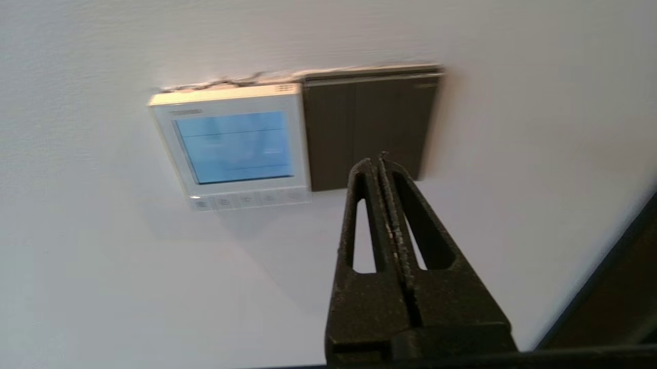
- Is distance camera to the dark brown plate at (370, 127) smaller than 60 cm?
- Yes
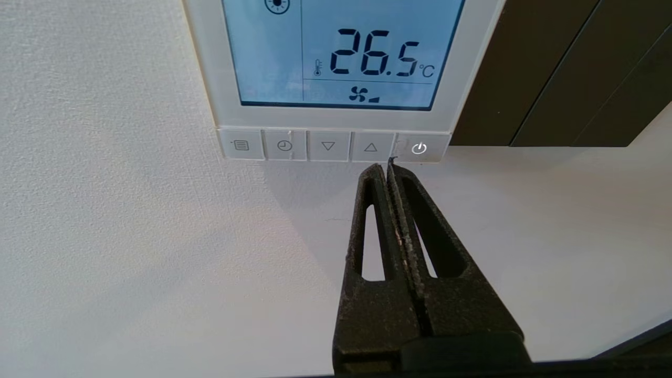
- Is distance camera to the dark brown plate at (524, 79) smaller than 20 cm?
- Yes
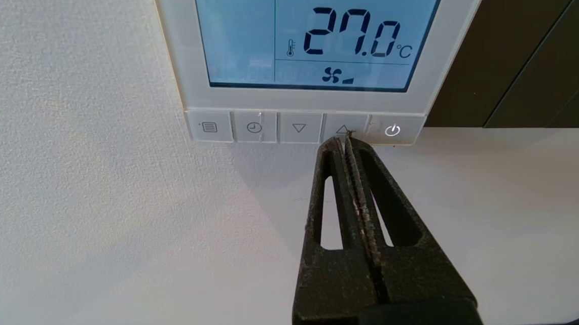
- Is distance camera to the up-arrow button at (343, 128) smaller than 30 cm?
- Yes
